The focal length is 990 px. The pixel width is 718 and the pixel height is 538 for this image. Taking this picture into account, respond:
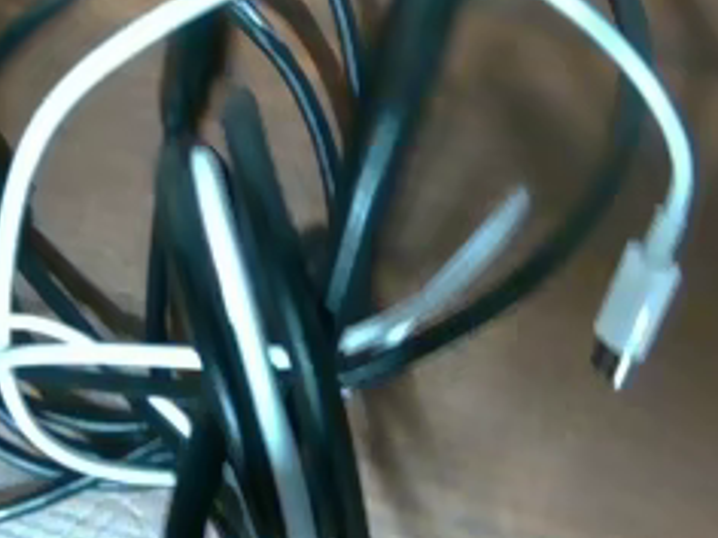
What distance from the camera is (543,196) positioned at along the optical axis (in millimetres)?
218

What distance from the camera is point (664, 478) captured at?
208mm

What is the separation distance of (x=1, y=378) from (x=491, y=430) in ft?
0.339

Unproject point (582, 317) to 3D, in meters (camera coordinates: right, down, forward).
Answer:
(0.044, 0.010, 0.214)

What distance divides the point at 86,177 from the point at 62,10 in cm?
4.2

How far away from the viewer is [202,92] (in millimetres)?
222

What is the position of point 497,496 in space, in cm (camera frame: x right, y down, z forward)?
(2.7, 4.7, 20.9)

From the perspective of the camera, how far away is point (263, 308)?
0.125 metres

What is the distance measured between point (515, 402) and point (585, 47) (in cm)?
7.7

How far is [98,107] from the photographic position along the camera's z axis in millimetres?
225

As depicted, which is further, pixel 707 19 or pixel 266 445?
pixel 707 19

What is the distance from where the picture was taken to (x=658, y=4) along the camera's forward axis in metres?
0.223

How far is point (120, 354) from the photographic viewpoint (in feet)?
0.638

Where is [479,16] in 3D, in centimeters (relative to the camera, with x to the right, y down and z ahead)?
(2.5, -5.5, 22.4)

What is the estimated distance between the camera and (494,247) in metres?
0.216

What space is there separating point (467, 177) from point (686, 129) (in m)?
0.043

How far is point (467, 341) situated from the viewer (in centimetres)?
21.4

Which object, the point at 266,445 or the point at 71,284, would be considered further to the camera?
the point at 71,284

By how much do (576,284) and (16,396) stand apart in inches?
4.70

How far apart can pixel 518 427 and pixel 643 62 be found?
0.078 metres

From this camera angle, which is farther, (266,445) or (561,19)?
(561,19)
